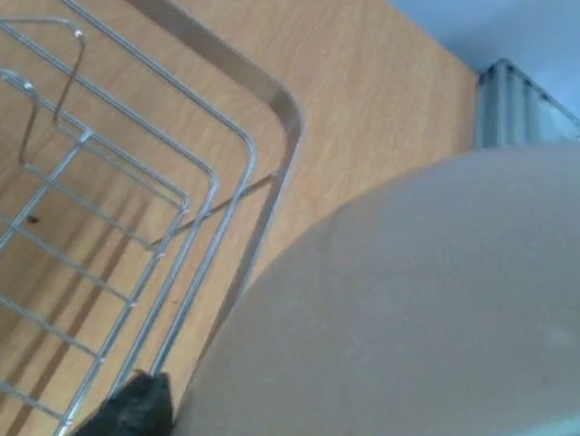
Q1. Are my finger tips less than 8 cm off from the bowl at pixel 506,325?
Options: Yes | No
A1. Yes

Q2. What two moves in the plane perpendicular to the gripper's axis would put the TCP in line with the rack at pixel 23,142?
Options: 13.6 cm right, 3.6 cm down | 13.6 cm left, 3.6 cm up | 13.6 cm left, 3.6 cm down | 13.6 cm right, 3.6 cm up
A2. 13.6 cm left, 3.6 cm down

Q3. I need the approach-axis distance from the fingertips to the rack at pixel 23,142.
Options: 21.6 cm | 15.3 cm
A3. 21.6 cm

